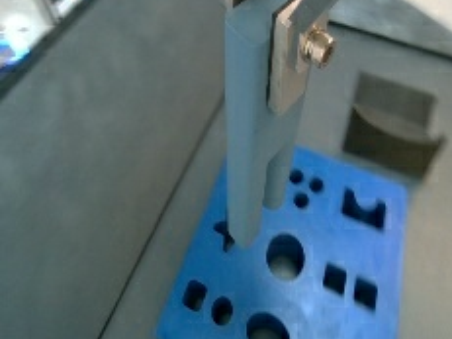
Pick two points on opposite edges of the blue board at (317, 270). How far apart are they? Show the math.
Real span: about 23.9 cm
Endpoints: (184, 261), (400, 277)
Apparent span = sqrt((400 - 184)^2 + (277 - 261)^2) = 217 px
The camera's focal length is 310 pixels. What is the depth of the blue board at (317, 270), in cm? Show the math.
Depth = focal length * real span / apparent span = 310 * 23.9 / 217 = 34.1 cm
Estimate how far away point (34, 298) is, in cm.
32.1
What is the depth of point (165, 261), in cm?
40.2
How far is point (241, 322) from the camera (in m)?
0.32
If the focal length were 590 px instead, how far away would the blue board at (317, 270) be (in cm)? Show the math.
Depth = focal length * real span / apparent span = 590 * 23.9 / 217 = 65.0 cm
